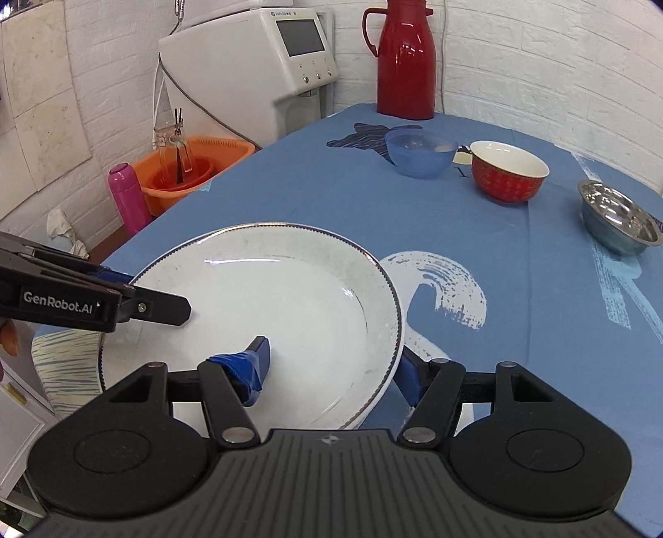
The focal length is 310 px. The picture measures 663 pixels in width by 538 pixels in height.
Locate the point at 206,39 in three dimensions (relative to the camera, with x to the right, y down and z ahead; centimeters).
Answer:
(-30.6, -56.6, 55.6)

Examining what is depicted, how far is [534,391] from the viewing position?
2.71 inches

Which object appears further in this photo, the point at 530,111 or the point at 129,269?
the point at 530,111

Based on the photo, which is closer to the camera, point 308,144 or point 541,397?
point 541,397

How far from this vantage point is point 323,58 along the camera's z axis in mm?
652

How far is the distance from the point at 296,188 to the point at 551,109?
2.131 ft

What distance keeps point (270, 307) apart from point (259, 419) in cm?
6.6

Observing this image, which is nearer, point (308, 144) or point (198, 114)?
point (308, 144)

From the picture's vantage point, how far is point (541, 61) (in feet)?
1.519

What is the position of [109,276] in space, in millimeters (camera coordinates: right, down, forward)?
(-146, 4, 166)

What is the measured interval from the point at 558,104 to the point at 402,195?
565mm

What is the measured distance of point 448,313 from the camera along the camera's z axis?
22.6 cm

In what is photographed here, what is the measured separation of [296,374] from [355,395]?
0.036 metres

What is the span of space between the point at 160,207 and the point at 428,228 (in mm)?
558

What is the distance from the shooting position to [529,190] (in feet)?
0.995

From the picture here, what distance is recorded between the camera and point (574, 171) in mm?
446

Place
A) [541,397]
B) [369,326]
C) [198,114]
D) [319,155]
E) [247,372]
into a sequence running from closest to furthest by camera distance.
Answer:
[541,397] → [247,372] → [369,326] → [319,155] → [198,114]

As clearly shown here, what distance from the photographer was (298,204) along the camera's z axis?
1.148 ft

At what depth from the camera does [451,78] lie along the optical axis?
61.1cm

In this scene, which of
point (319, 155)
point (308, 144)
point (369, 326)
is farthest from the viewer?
point (308, 144)

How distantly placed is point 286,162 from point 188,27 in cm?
59.8

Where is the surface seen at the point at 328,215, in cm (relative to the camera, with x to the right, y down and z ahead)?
(-0.3, -5.9, 33.0)

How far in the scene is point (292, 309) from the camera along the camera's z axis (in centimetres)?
17.3
